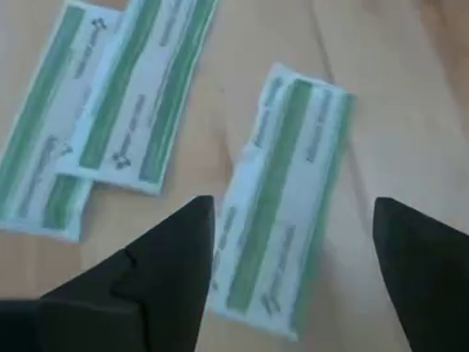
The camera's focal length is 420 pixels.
remaining stroke from the fingertips to the single strip at (279, 198): 3.2 cm.
